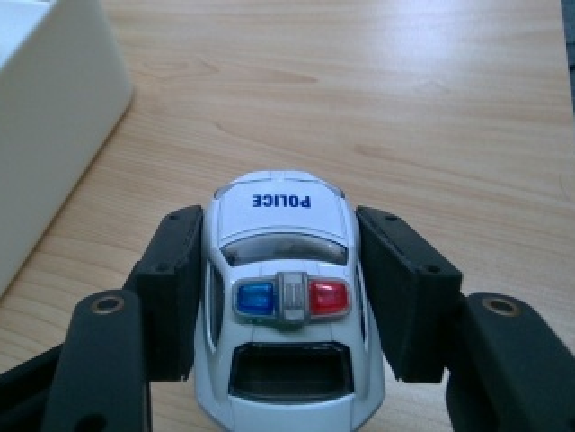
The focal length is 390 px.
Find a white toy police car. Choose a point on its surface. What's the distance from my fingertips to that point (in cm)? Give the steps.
Where the fingertips would meet: pixel (276, 238), depth ≈ 11.2 cm
White toy police car: pixel (290, 369), depth ≈ 7.9 cm
Forward = object depth - fingertip depth = 7.9 - 11.2 = -3.3 cm
Right of the fingertips ≈ 0.0 cm
Down from the fingertips ≈ 2.5 cm
Total distance = √(forward² + right² + down²) = √((-3.3)² + 0.0² + 2.5²) = 4.1 cm
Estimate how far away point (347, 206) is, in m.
0.10
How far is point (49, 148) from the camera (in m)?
0.21
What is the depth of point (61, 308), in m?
0.21
